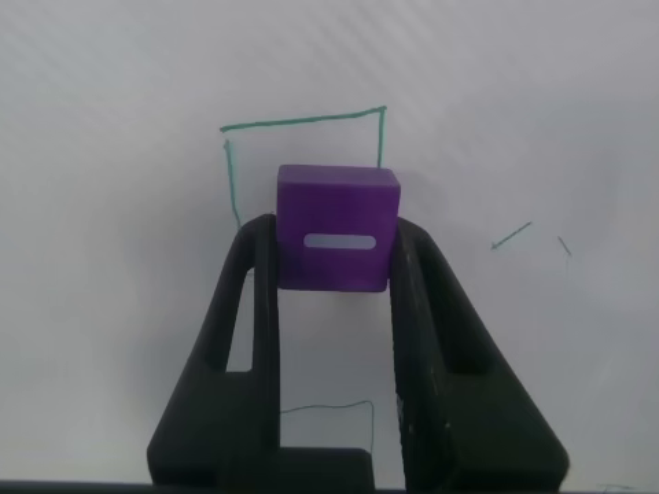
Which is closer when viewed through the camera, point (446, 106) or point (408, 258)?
point (408, 258)

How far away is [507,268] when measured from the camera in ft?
0.505

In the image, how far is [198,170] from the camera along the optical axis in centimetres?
13.0

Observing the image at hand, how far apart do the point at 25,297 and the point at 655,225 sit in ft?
0.689

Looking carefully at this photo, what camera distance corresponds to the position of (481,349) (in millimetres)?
84

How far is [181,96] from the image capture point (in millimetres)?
120

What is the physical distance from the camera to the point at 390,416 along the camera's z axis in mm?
181

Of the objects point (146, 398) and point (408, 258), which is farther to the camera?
point (146, 398)

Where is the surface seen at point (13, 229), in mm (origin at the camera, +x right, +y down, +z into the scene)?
(-99, -5, 132)

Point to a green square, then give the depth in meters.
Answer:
(299, 121), 0.126 meters

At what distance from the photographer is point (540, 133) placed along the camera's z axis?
134 millimetres

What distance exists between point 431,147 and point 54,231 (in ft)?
0.389

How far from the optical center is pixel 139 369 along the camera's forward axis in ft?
0.526

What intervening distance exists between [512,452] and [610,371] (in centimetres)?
14.2

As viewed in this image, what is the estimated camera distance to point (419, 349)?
0.083 metres

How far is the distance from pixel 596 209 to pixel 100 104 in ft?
0.500

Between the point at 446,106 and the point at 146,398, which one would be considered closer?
the point at 446,106

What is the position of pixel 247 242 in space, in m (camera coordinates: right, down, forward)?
(-0.021, -0.001, 0.113)
